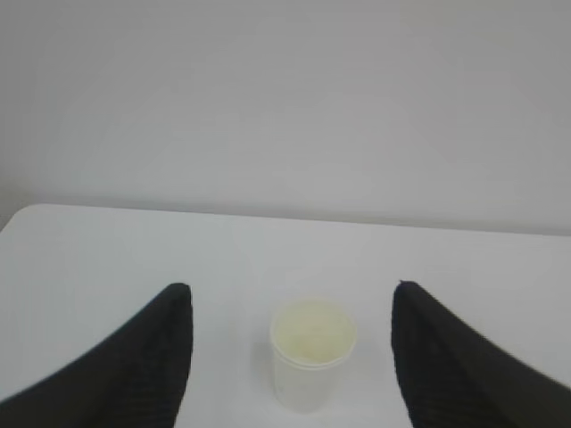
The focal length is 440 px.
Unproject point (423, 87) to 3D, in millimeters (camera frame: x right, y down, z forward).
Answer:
(165, -134, 528)

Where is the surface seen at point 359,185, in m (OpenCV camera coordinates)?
(0.105, -0.019, 0.620)

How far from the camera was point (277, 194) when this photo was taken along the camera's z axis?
634 mm

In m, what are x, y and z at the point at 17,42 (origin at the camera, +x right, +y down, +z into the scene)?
(-0.305, -0.179, 0.503)

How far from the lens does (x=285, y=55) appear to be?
50.6 cm

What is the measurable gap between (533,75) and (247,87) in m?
0.334

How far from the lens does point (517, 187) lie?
61.6 cm

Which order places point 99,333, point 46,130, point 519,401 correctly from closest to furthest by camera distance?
point 519,401, point 99,333, point 46,130

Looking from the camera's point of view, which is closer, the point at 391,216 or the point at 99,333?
the point at 99,333

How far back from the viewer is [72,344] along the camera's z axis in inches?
17.00

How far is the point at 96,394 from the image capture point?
2.70 inches

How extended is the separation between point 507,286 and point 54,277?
54.3 centimetres

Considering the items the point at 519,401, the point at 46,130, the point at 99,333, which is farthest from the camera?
the point at 46,130

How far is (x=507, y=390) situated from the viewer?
70 millimetres

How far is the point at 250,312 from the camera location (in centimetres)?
48.7

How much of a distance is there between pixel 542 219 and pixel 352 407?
427 mm

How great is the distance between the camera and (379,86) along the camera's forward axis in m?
0.528

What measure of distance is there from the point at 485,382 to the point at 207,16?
483 millimetres

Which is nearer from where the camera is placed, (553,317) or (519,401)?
(519,401)

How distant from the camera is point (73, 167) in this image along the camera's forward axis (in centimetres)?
61.0

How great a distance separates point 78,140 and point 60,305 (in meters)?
0.225

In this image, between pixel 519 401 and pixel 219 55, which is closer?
pixel 519 401

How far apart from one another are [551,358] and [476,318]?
0.081 metres
